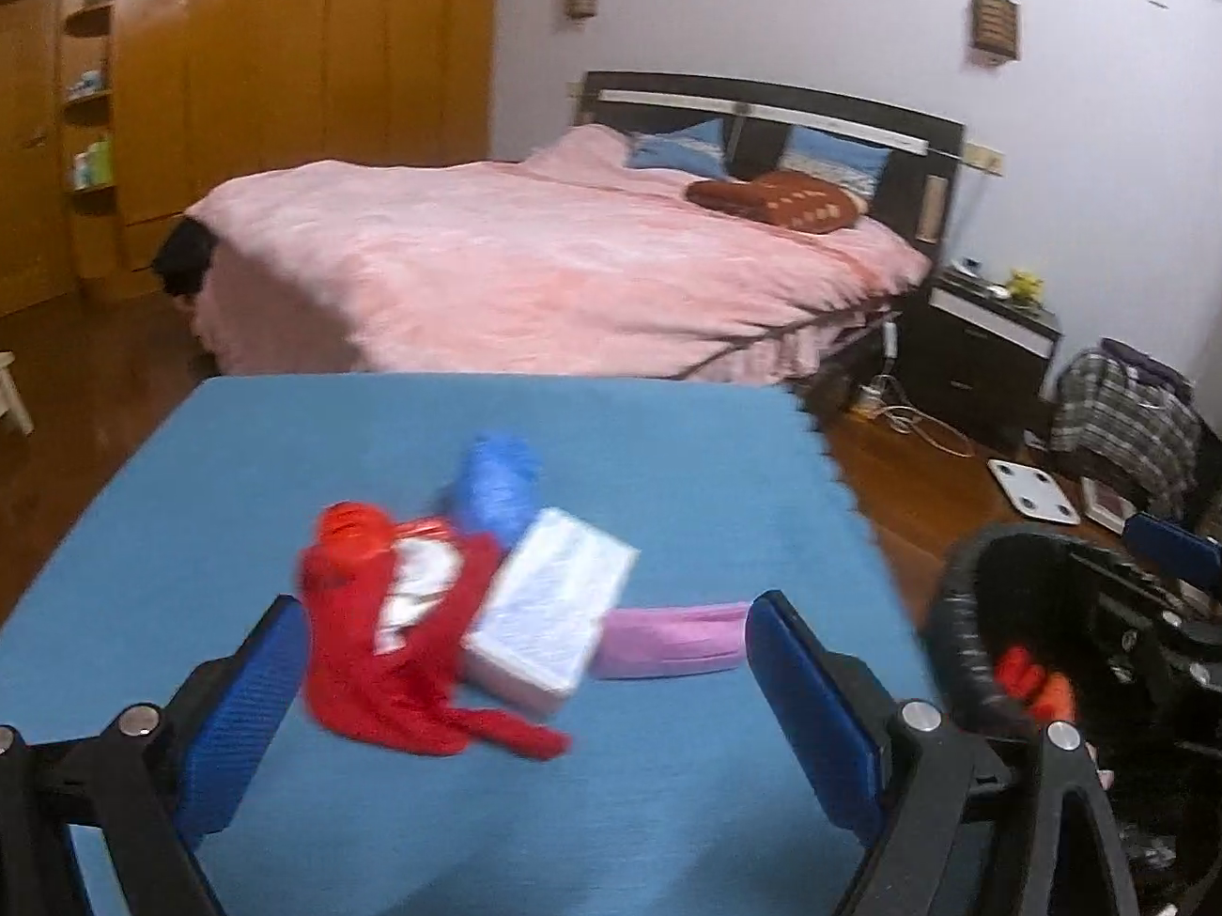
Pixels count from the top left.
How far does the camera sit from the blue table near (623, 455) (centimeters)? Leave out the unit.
44.0
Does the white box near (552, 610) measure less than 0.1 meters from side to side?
yes
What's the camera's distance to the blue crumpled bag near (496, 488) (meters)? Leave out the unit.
0.319
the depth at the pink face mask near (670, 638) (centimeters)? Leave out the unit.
25.1
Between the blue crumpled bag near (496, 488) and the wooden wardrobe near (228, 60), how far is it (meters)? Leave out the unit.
2.997
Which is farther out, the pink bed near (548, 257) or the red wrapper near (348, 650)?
pink bed
